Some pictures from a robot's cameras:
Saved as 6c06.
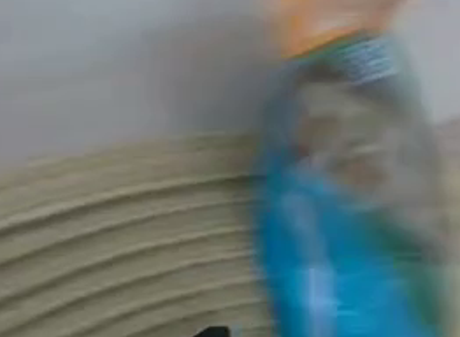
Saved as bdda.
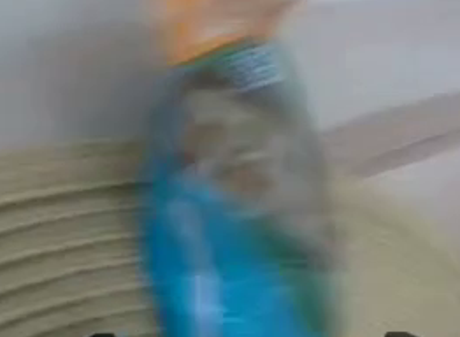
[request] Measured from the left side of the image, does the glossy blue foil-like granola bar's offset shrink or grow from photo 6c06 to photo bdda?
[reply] shrink
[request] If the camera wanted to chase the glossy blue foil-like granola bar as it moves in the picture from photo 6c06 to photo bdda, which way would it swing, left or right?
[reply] left
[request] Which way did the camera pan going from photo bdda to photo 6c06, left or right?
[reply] left
